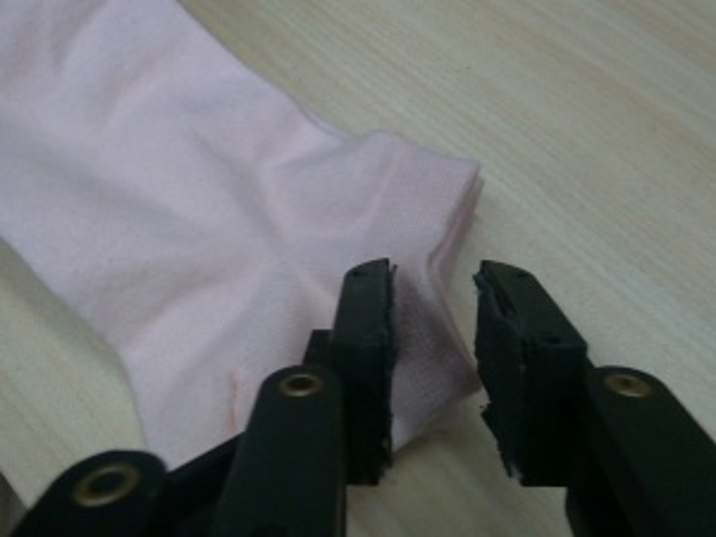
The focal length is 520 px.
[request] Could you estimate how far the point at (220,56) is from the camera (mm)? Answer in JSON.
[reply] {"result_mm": 155}
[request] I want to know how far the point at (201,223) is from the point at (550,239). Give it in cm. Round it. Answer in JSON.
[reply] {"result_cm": 9}
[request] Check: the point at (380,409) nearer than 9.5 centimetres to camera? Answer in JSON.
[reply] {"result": true}
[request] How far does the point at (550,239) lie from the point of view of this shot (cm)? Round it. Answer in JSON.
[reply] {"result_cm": 13}
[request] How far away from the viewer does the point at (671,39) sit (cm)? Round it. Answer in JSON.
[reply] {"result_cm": 15}
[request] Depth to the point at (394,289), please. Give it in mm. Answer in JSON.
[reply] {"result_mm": 106}
